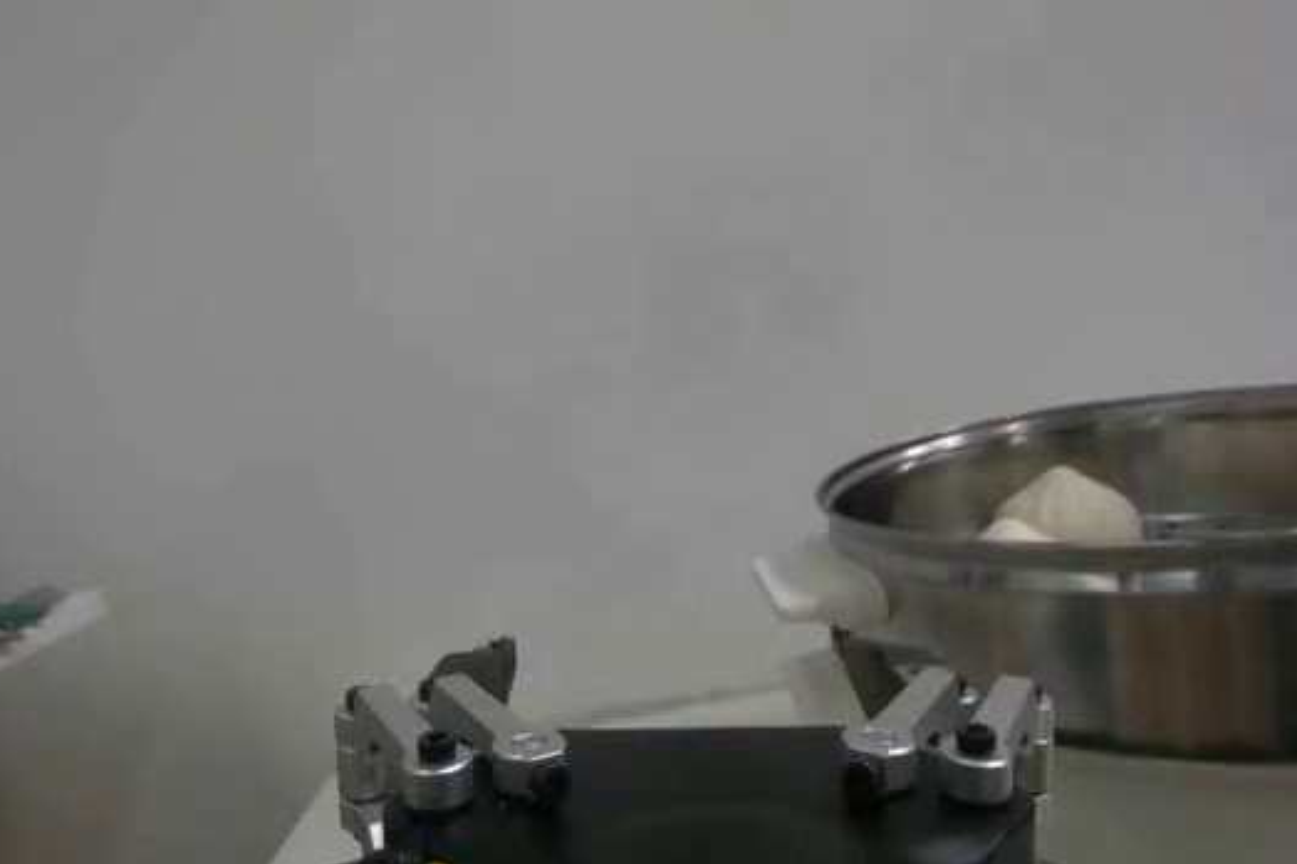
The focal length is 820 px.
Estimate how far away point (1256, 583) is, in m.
0.24
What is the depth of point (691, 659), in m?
0.71
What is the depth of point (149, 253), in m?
0.65
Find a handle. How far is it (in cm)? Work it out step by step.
Location: (820, 587)
Edges: (775, 609), (869, 570)
Span in the image = sqrt((869 - 775)**2 + (609 - 570)**2) = 102 px
True span ~ 4.2 cm
Depth = focal length * true span / span in the image = 820 * 4.2 / 102 = 33.8 cm
